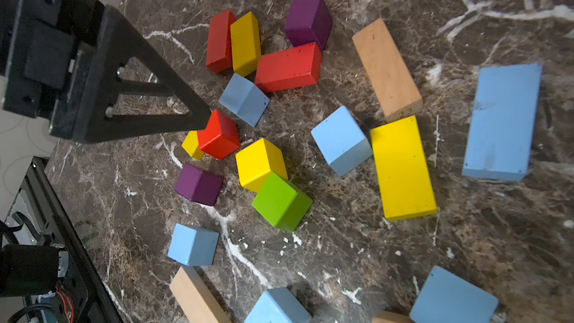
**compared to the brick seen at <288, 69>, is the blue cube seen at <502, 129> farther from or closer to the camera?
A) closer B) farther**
A

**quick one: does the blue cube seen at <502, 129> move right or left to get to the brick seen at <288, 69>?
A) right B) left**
B

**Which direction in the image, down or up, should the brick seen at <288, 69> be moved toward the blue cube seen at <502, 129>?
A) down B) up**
A

